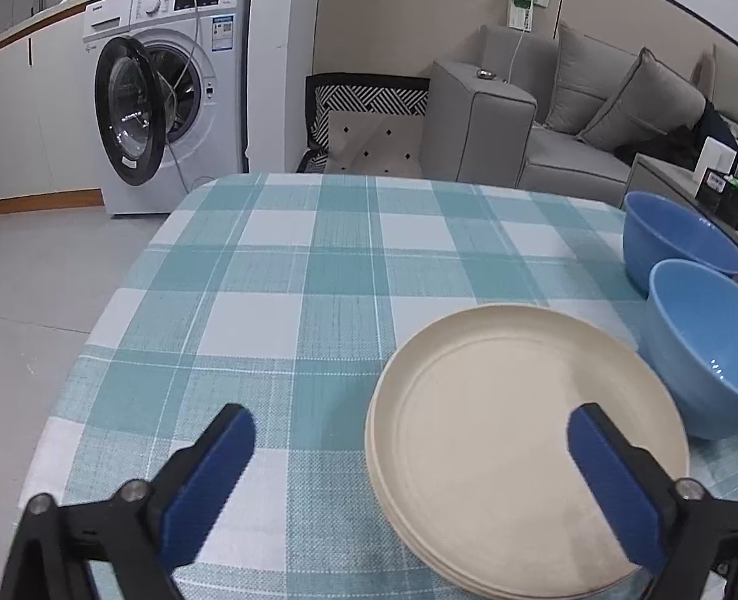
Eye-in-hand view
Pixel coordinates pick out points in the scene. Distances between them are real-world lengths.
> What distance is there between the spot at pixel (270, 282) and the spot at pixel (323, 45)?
About 1526 mm
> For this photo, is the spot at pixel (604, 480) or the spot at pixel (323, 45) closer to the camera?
The spot at pixel (604, 480)
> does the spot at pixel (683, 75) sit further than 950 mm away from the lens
Yep
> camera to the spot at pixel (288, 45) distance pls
About 997 mm
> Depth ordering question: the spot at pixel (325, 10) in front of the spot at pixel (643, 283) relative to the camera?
Nope
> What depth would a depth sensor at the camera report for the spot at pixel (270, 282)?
About 343 mm
